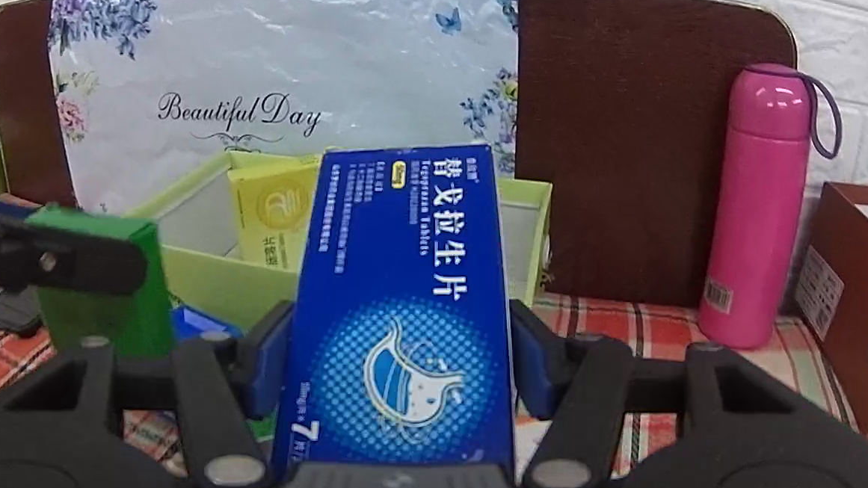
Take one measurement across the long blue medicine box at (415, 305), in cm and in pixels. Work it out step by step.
True size ≈ 5.1 cm
Edges: (295, 304), (508, 307)
Apparent size = √((508 − 295)² + (307 − 304)²) = 213 px
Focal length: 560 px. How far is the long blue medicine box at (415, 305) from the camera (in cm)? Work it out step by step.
Depth = focal length × true size / apparent size = 560 × 5.1 / 213 = 13.4 cm
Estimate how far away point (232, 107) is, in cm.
47.2
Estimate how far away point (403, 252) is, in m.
0.138
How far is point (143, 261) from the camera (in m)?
0.154
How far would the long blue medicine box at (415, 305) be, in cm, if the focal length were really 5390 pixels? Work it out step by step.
Depth = focal length × true size / apparent size = 5390 × 5.1 / 213 = 129.1 cm
